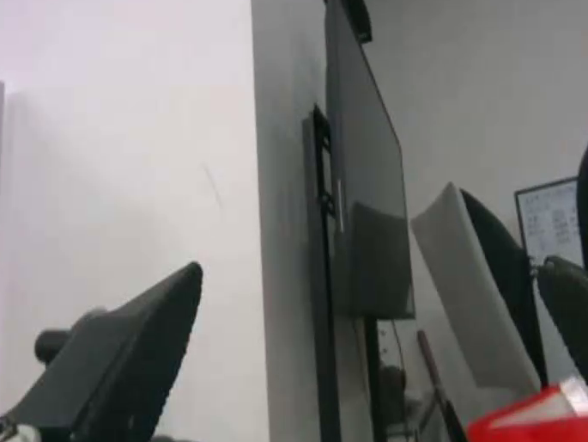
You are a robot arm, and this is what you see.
Is it the case that point column 330, row 268 is closer to the camera than point column 430, row 166? True or false? Answer: True.
Point column 330, row 268 to point column 257, row 211, how far? Measure in cm. Answer: 22 cm.
What's the range from the camera to point column 561, row 214? Measure in cm. Answer: 227 cm.
